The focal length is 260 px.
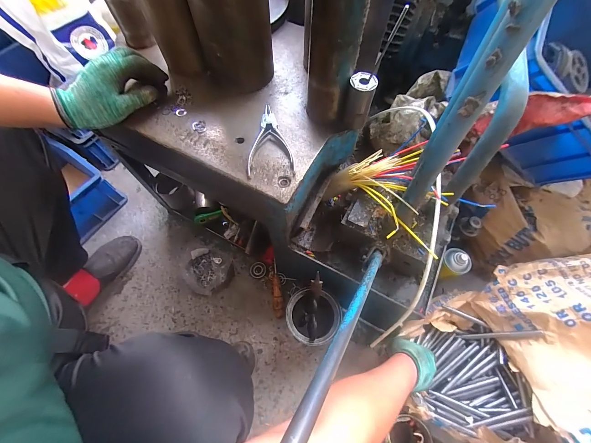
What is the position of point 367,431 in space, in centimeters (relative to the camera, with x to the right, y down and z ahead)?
(8.7, 25.4, 30.9)

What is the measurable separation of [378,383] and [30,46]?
1.169 metres

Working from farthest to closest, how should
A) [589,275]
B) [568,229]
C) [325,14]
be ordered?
[568,229]
[589,275]
[325,14]

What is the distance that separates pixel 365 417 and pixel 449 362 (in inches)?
15.14

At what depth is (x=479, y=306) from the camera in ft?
1.844

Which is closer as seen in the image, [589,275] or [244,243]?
[589,275]

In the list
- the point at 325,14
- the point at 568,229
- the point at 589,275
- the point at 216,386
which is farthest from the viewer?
the point at 568,229

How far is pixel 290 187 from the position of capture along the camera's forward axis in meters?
0.367

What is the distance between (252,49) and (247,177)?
197 millimetres

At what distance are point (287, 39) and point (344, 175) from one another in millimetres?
308

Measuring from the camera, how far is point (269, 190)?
0.363m

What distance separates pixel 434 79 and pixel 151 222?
84.6 cm

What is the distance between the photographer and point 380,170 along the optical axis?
1.383 ft

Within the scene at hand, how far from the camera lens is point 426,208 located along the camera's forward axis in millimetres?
429

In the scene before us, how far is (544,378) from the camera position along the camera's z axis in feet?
1.566

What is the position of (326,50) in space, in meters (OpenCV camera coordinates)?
(0.038, -0.210, 0.315)

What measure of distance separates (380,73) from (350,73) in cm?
32.2

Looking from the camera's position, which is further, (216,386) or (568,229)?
(568,229)

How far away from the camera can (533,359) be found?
49.7cm

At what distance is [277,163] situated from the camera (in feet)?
1.257

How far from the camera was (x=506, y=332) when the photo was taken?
53.6cm

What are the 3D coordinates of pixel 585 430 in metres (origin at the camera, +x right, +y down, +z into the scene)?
(0.470, 0.340, 0.416)

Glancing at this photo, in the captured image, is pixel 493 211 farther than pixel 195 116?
Yes
